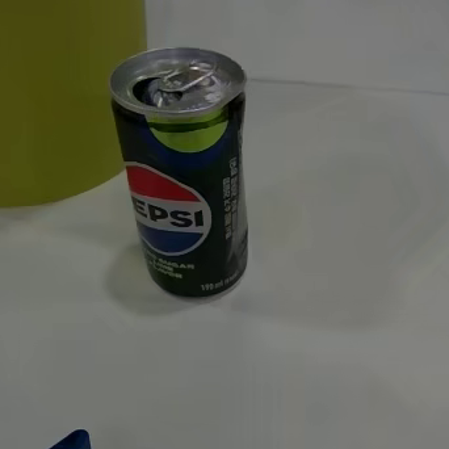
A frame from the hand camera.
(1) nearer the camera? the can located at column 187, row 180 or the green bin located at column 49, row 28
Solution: the can
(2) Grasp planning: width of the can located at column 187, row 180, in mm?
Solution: 47 mm
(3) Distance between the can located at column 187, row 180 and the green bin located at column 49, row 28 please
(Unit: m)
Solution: 0.118 m
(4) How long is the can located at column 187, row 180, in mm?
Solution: 112 mm
